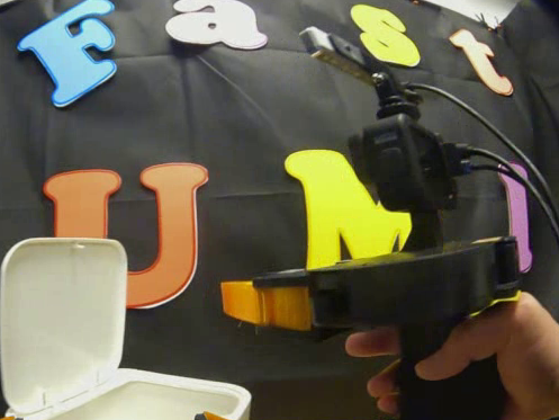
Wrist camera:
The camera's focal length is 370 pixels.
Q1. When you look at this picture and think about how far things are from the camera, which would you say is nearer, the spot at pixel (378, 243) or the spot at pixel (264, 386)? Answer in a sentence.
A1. The nearer to the camera, of the spot at pixel (378, 243) and the spot at pixel (264, 386), is the spot at pixel (264, 386).

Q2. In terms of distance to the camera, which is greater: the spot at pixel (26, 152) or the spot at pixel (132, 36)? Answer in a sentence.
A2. Between the spot at pixel (26, 152) and the spot at pixel (132, 36), the greater distance from the camera belongs to the spot at pixel (132, 36).

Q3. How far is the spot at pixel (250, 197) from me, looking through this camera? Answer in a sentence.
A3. Looking through the camera, the spot at pixel (250, 197) is about 681 millimetres away.

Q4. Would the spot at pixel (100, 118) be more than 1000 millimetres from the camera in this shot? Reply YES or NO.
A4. NO.

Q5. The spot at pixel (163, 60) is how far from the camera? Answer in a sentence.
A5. Along the camera's viewing axis, the spot at pixel (163, 60) is 730 millimetres out.

